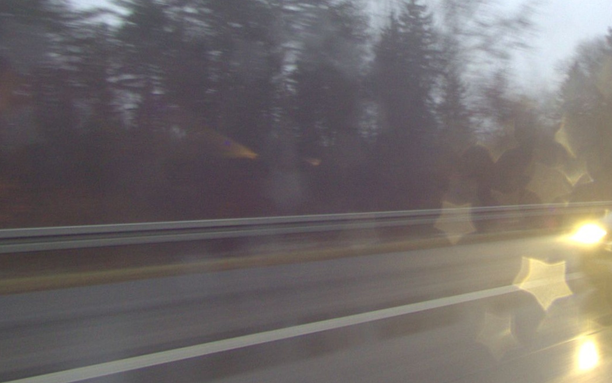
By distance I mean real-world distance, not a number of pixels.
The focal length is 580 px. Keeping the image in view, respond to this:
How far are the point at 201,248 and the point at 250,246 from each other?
1182 mm

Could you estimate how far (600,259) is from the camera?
6617 millimetres

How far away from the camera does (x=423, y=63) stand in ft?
138

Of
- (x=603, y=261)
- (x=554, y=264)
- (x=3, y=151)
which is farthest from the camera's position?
(x=3, y=151)

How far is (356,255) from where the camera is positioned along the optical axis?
35.4 ft

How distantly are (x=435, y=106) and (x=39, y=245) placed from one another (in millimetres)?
32286

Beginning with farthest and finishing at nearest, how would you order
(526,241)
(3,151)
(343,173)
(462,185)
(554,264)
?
1. (343,173)
2. (3,151)
3. (462,185)
4. (526,241)
5. (554,264)

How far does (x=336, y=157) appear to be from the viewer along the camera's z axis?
3432 centimetres

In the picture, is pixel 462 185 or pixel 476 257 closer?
pixel 476 257

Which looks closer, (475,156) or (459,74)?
(475,156)

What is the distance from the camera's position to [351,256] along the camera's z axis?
10.7 meters

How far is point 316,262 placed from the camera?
1006 centimetres

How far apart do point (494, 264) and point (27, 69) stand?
34.5m

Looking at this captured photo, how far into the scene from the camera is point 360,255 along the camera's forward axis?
426 inches

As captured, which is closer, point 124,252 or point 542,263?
point 542,263

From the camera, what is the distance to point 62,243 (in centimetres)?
868

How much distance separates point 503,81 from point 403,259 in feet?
125

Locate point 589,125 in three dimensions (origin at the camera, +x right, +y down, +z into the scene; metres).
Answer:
(14.18, -3.15, 27.10)

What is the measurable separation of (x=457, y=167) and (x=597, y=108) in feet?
35.8

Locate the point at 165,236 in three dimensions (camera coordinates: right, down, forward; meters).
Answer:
(-2.12, 0.67, 9.40)

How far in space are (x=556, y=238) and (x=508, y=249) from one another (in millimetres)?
2486

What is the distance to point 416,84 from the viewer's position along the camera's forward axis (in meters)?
42.2

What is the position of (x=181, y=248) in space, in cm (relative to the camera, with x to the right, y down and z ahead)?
(-283, 127, 1416)
